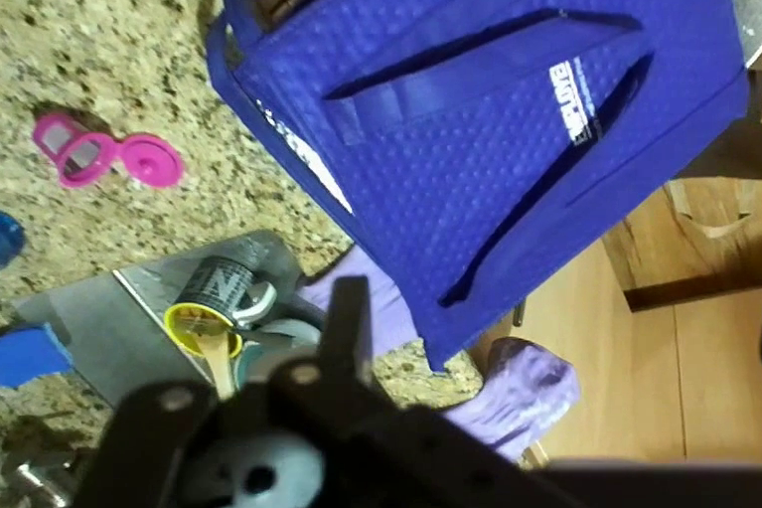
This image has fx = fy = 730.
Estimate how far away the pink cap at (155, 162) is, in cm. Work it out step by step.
Actual size: about 5.3 cm
Opposite edges: (123, 145), (181, 176)
Size in pixels = sqrt((181 - 123)^2 + (176 - 145)^2) = 66 px
Distance from the camera = focal length * actual size / size in pixels = 730 * 5.3 / 66 = 58.6 cm
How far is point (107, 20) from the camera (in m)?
0.54
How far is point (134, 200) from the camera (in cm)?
65.2
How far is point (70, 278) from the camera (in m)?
0.74
